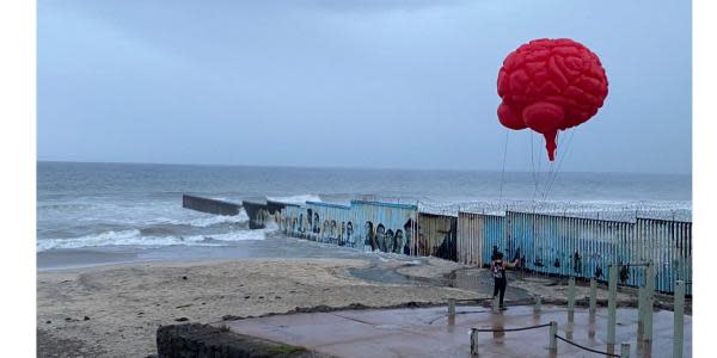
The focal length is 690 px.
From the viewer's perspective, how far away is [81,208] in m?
54.6

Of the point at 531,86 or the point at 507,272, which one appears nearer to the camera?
the point at 531,86

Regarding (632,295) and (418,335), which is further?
(632,295)

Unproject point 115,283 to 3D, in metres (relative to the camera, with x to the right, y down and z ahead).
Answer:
(-7.11, 3.06, 20.31)

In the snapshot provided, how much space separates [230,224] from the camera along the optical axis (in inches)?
1684

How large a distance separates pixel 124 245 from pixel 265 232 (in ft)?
24.7

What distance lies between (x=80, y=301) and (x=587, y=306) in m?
12.2

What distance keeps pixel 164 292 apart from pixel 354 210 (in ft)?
39.2

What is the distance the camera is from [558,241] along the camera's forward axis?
20266mm

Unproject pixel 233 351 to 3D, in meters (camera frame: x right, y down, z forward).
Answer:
(-1.71, 2.36, 9.50)

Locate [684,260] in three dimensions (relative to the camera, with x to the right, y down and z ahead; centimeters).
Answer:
(794, 200, 1694)

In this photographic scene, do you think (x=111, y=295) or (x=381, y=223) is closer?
(x=111, y=295)

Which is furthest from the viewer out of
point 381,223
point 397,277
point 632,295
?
point 381,223

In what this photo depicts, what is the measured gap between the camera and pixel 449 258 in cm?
2434

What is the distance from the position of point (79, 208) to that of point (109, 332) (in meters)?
43.9

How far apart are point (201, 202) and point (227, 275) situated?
31856 mm

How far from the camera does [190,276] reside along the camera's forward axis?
21.5 meters

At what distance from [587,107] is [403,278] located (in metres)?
11.2

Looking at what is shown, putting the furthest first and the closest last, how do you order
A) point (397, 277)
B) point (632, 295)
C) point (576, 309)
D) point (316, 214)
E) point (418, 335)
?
point (316, 214) → point (397, 277) → point (632, 295) → point (576, 309) → point (418, 335)

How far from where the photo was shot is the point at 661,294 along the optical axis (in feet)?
57.2

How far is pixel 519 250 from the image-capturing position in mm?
21438

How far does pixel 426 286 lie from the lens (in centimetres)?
1923

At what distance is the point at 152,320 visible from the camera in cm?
1509
